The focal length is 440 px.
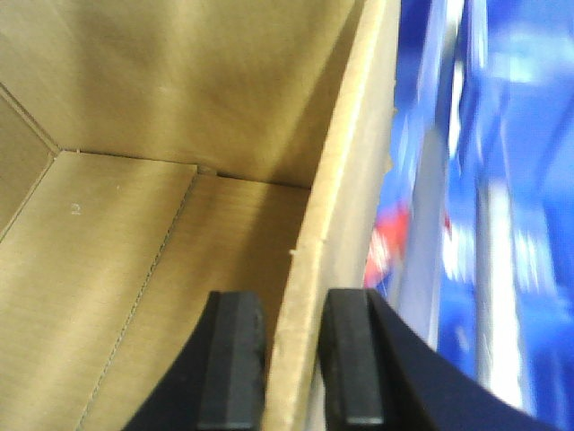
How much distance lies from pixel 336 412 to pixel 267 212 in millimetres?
264

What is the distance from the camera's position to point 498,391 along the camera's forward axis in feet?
1.107

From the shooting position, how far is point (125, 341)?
11.52 inches

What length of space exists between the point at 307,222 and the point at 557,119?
1.497 feet

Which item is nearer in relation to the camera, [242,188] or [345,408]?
[345,408]

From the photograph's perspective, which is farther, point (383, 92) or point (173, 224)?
point (173, 224)

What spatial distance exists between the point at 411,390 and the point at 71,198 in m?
0.351

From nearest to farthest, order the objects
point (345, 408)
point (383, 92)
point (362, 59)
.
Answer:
1. point (345, 408)
2. point (362, 59)
3. point (383, 92)

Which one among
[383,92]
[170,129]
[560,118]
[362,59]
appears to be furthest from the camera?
[560,118]

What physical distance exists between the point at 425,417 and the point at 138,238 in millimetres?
306

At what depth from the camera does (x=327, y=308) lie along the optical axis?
102 millimetres

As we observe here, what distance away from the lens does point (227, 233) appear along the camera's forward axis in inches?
12.95

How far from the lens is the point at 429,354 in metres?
0.082

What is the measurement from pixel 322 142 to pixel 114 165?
0.177 m

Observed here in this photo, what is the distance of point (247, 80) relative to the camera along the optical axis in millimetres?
261

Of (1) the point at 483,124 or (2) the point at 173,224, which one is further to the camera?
(1) the point at 483,124

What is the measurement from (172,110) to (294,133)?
0.286ft

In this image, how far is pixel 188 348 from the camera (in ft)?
0.290

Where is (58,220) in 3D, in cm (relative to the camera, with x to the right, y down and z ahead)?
(-18.0, 1.6, 35.2)

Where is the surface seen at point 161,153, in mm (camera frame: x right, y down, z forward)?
(-99, -38, 354)

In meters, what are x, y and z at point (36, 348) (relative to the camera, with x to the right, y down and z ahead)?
(-0.166, 0.099, 0.296)

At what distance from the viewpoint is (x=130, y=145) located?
357mm

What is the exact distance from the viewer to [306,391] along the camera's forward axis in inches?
3.69
